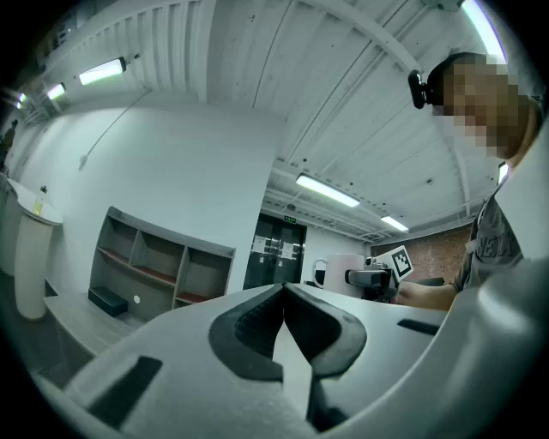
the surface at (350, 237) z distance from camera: 4.716 m
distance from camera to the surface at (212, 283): 0.690 m
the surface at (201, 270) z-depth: 0.691 m
